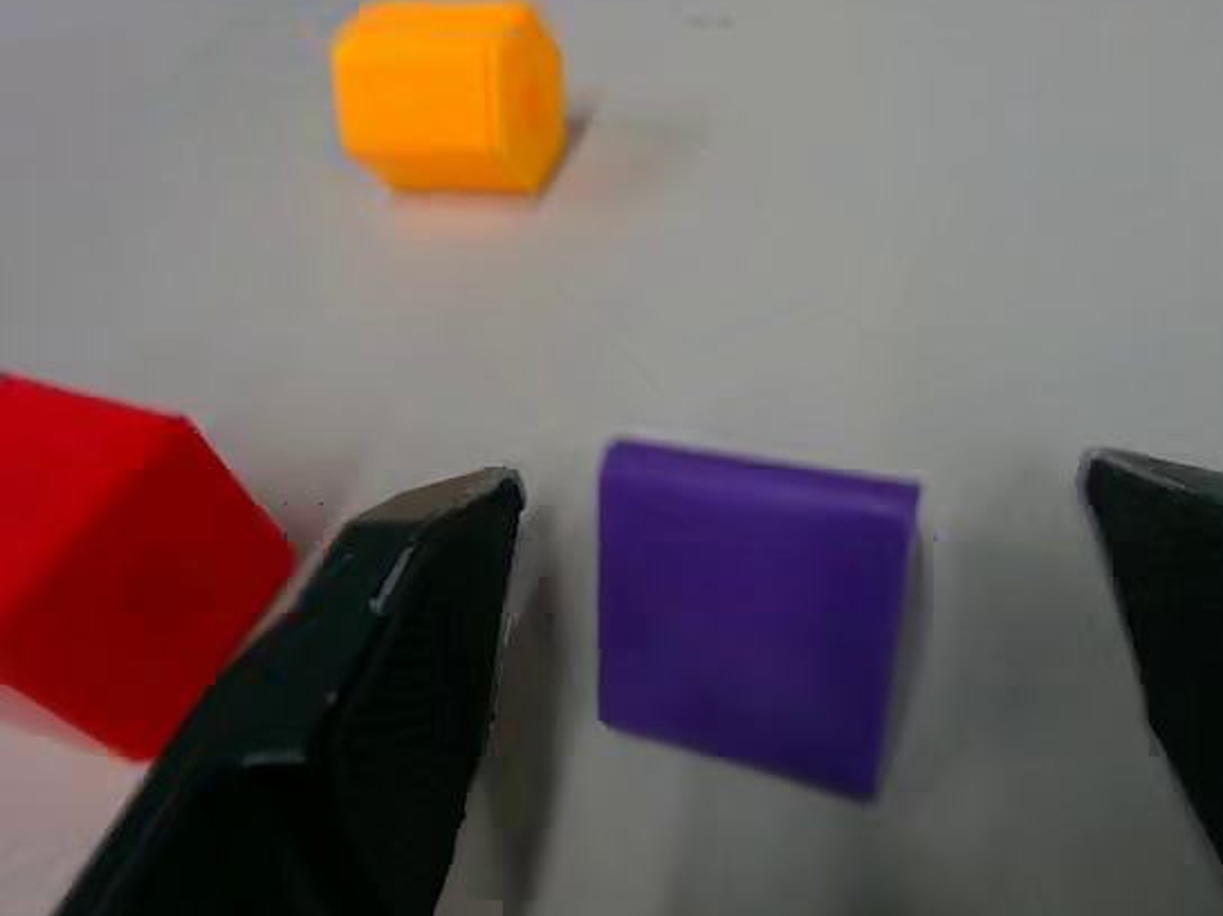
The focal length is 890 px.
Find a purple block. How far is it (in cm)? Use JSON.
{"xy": [759, 609], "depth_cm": 8.4}
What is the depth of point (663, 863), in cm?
8.5
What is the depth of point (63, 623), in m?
0.082
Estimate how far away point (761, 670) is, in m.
0.086
